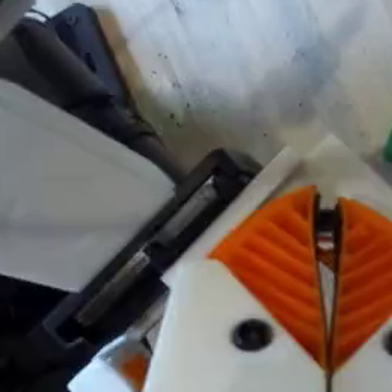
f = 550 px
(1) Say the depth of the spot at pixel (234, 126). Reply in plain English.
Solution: In this image, the depth of the spot at pixel (234, 126) is roughly 40.8 centimetres.
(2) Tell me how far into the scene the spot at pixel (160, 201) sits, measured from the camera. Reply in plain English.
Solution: In camera coordinates, the spot at pixel (160, 201) has a depth of 21.9 centimetres.
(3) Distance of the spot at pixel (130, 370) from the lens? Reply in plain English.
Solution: The depth of the spot at pixel (130, 370) is 24.5 centimetres.
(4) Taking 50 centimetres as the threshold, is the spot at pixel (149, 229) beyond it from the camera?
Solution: no
